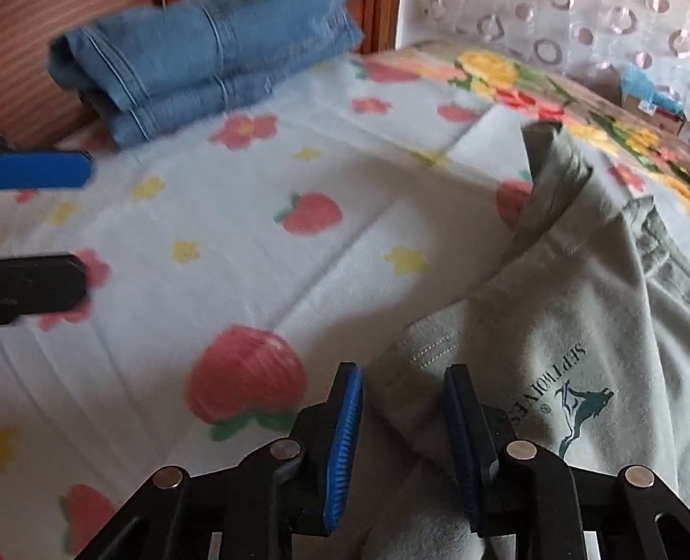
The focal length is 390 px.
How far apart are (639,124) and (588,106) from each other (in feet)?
0.670

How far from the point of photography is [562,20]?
1.534m

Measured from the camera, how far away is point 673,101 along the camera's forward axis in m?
1.318

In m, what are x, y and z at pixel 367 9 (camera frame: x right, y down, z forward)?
(0.044, -0.899, 1.127)

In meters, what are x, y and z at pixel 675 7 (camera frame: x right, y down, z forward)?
(1.500, -1.337, 1.086)

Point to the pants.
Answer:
[661, 365]

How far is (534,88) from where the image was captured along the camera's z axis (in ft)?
3.602

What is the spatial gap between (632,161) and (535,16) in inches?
51.28

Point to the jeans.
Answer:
[214,39]

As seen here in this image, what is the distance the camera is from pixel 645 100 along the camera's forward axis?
1.347 metres

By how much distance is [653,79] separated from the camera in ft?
4.605

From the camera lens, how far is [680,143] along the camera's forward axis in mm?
982

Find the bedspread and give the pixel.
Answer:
(253, 250)

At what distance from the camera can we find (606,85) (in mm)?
1598

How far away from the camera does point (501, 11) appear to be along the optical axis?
1703mm

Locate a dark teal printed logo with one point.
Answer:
[581,409]

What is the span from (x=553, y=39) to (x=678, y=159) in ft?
3.776
